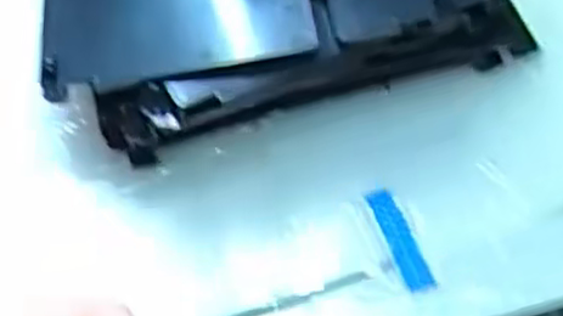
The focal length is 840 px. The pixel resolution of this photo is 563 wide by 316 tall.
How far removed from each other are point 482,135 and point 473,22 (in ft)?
0.356

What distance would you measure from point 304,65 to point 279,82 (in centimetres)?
1.6

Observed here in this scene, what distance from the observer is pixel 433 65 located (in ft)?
1.294

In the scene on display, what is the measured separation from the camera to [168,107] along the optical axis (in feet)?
1.163

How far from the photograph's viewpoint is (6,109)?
1.396 meters

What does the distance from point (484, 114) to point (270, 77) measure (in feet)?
0.527

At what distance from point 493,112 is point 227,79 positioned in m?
0.179

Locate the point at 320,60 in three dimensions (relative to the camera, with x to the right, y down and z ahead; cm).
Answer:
(1.6, -4.2, 35.5)

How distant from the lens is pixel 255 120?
40.3 cm

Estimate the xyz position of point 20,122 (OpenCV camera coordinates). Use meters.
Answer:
(-0.443, -0.061, 1.404)

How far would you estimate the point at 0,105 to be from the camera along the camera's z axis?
1389 millimetres

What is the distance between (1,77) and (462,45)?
1.102m

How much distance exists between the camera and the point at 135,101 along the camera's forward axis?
35.8 centimetres

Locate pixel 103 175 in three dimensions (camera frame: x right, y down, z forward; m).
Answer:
(-0.085, 0.008, 0.402)

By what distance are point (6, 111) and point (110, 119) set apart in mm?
1093

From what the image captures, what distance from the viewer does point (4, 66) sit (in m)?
1.333

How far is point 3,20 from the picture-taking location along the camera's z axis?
126.2 cm

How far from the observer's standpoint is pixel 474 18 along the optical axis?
14.69 inches
